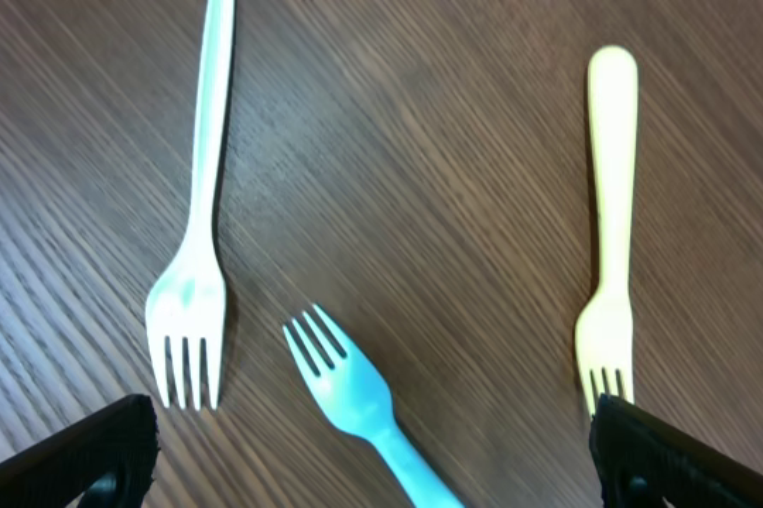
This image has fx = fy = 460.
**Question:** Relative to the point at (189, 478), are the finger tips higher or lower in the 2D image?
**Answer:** higher

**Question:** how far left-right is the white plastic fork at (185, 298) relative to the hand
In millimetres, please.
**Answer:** left 72

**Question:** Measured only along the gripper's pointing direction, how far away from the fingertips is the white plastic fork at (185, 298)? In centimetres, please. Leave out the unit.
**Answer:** 7.7

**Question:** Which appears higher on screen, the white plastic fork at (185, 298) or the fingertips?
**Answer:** the white plastic fork at (185, 298)

